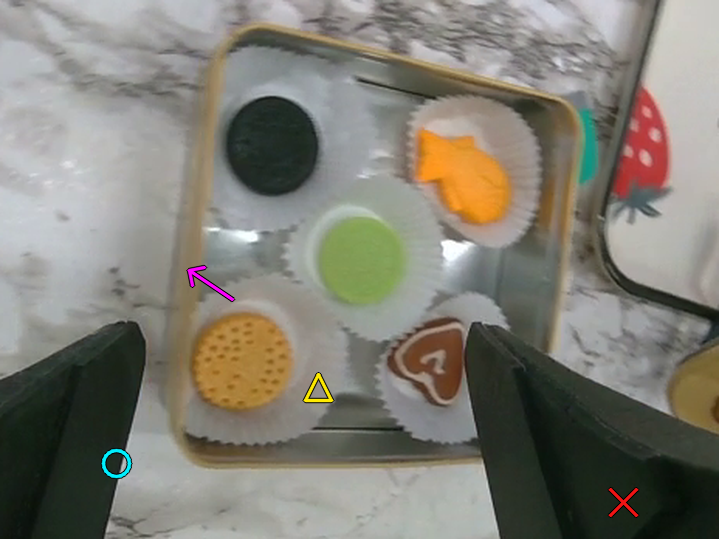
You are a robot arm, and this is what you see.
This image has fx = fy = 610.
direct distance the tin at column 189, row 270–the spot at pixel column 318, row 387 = 98 mm
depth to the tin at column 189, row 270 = 244 mm
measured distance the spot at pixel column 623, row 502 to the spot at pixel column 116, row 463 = 102 mm
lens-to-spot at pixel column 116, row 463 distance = 130 mm
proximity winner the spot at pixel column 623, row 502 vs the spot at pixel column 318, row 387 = the spot at pixel column 623, row 502
